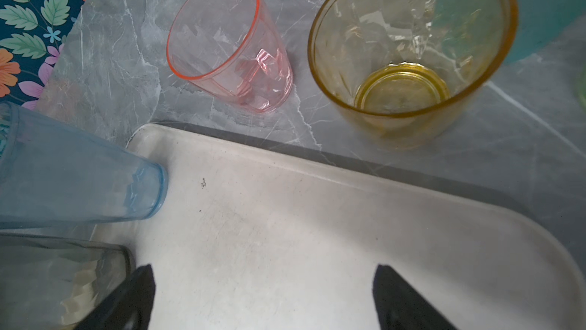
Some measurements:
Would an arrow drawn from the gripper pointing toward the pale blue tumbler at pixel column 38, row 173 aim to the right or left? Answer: left
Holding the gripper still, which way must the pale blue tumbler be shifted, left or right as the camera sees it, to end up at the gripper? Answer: right
